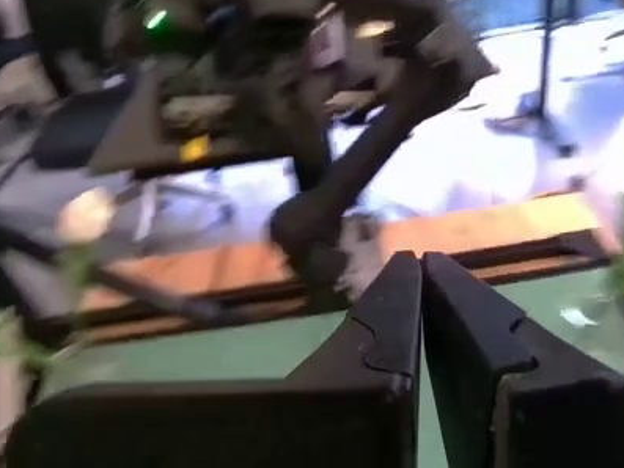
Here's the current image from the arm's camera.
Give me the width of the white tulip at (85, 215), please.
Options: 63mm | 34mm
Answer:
34mm
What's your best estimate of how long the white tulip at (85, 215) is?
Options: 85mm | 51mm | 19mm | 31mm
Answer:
51mm
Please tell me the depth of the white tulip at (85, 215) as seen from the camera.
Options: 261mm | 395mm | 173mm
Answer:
395mm
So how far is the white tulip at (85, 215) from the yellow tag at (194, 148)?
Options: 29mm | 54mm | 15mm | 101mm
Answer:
101mm
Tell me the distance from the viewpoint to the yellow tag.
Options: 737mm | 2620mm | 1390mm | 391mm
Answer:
391mm
